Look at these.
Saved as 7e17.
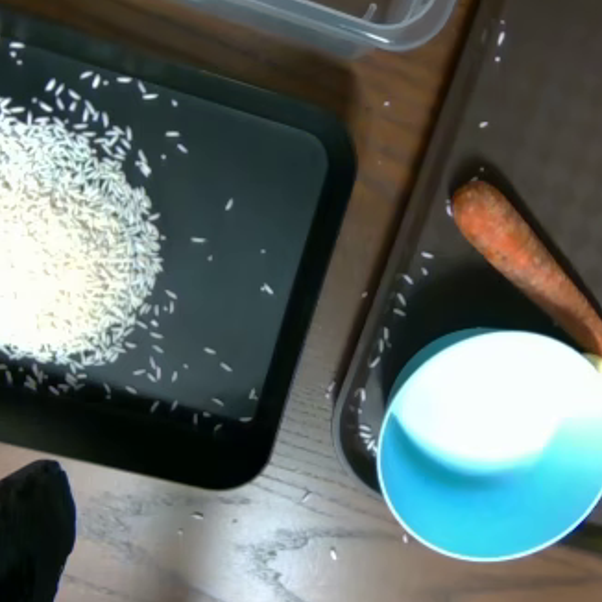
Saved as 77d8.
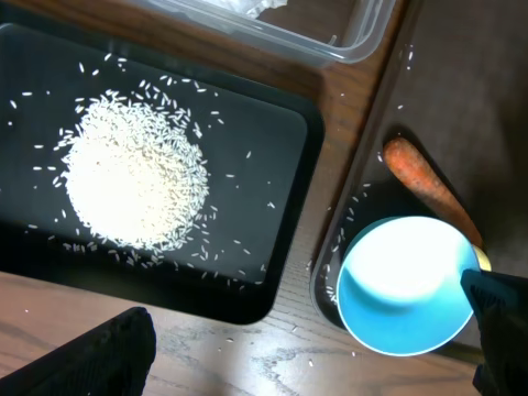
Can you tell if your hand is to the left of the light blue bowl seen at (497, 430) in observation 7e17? Yes
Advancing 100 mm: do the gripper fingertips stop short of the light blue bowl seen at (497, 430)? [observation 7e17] Yes
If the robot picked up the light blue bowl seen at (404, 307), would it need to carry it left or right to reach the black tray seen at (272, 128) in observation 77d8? left
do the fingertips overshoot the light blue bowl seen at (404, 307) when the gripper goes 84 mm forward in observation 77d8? No
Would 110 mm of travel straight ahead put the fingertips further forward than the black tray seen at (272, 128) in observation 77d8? No
